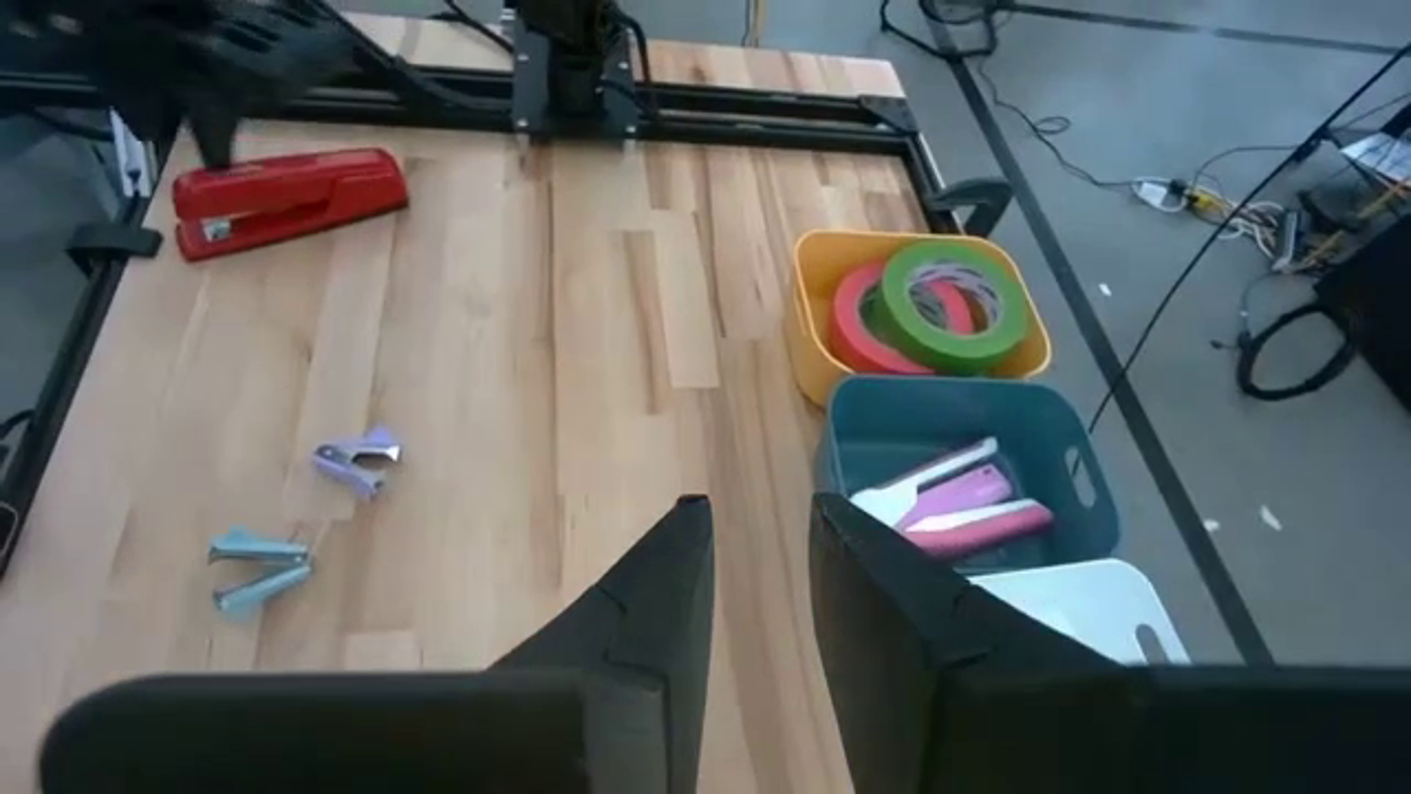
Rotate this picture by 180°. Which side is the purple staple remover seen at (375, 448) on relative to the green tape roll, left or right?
right
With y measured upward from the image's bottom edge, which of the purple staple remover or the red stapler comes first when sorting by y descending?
the red stapler
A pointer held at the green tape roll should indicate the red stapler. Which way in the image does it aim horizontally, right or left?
left
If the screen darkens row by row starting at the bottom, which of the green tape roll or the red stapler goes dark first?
the green tape roll
